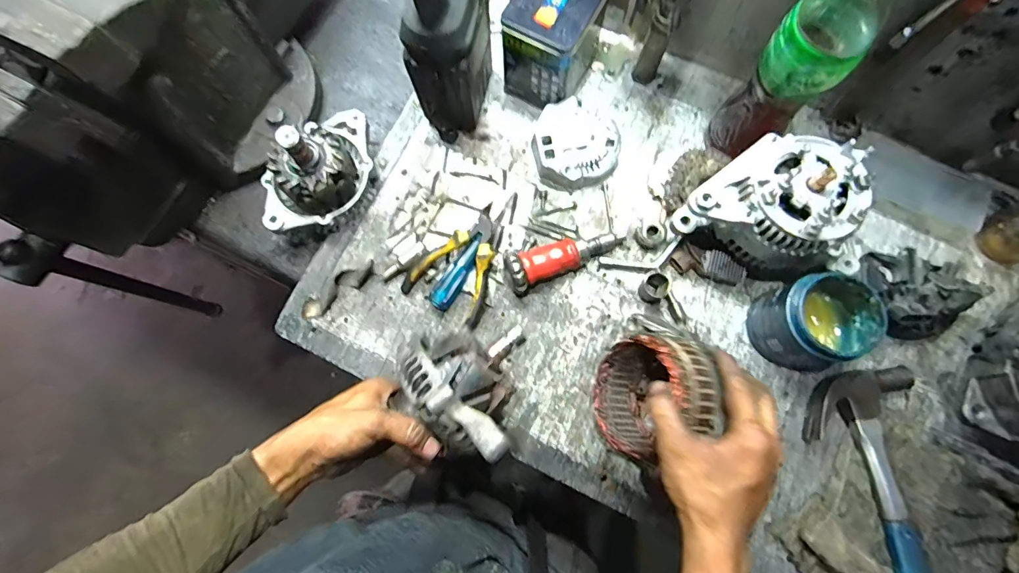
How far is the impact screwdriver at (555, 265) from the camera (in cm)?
54.2
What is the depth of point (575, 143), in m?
0.564
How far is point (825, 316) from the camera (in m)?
0.452
